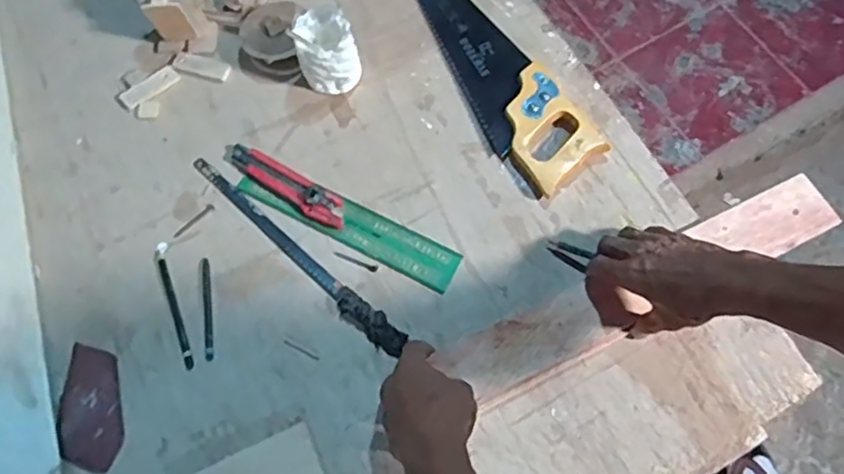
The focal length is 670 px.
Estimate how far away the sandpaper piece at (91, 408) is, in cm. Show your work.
Edge pixels: (91, 346), (91, 473)
True size across the line of sight ~ 11.6 cm
Size in pixels = 473 - 346 = 127 px
Depth = focal length * true size / size in pixels = 670 * 11.6 / 127 = 61.2 cm
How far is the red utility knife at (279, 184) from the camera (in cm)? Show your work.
Edge pixels: (226, 151), (343, 218)
True size across the line of sight ~ 14.5 cm
Size in pixels = sqrt((343 - 226)**2 + (218 - 151)**2) = 135 px
Depth = focal length * true size / size in pixels = 670 * 14.5 / 135 = 72.0 cm
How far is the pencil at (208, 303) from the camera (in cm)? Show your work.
Edge pixels: (205, 258), (210, 361)
True size across the line of sight ~ 10.3 cm
Size in pixels = sqrt((210 - 205)**2 + (361 - 258)**2) = 103 px
Depth = focal length * true size / size in pixels = 670 * 10.3 / 103 = 67.0 cm
